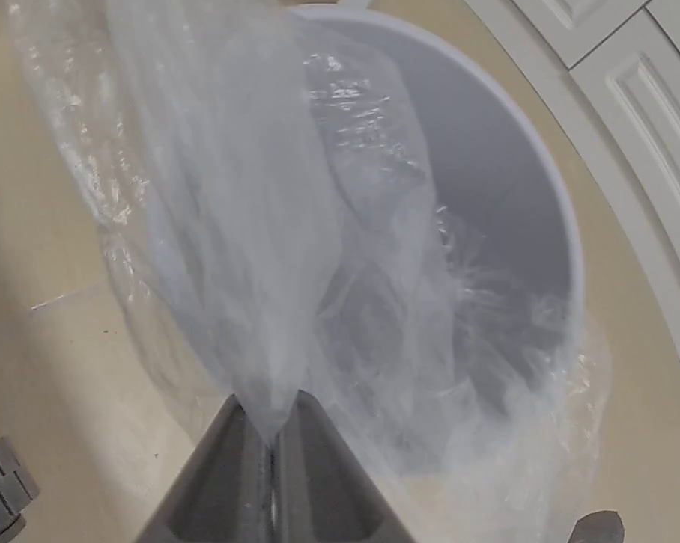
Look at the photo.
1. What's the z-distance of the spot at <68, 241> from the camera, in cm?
roughly 30 centimetres
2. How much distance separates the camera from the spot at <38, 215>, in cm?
roughly 29 centimetres
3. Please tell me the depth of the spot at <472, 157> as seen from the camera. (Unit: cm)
roughly 22 centimetres
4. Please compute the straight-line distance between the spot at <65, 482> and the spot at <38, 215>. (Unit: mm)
roughly 242 millimetres
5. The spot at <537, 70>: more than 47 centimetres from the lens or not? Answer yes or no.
yes
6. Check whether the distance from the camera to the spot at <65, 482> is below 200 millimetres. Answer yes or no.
no
